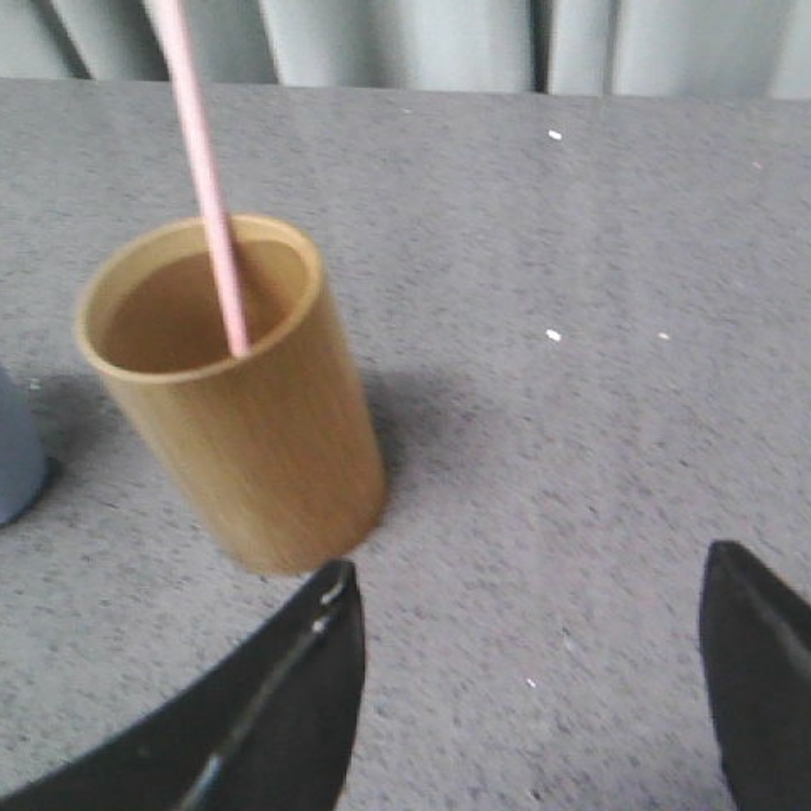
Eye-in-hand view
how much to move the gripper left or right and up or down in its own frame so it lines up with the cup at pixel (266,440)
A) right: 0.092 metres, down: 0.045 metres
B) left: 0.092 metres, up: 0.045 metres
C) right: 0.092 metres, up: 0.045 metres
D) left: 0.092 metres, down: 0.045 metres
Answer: D
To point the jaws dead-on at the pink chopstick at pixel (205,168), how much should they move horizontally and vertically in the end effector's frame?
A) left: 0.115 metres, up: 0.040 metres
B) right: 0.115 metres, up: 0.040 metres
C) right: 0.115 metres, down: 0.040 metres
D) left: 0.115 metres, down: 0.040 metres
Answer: A
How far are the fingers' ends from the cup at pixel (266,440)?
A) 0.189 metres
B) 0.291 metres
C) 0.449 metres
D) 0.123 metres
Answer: A
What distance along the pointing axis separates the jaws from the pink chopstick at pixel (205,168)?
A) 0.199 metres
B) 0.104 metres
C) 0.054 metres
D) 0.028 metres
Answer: A
